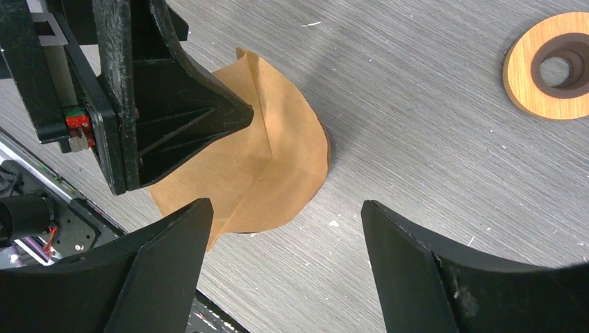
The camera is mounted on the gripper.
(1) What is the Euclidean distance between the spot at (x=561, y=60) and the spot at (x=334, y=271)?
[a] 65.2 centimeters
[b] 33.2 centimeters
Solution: b
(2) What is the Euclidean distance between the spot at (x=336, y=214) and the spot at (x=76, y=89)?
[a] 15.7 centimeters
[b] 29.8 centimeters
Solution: b
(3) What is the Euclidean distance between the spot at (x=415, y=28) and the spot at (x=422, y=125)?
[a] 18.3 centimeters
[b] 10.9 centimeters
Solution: b
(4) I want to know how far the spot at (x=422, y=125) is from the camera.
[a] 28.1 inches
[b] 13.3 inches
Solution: b
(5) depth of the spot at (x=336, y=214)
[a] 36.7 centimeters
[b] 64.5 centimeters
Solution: a
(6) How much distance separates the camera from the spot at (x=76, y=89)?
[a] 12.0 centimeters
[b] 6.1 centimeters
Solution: a
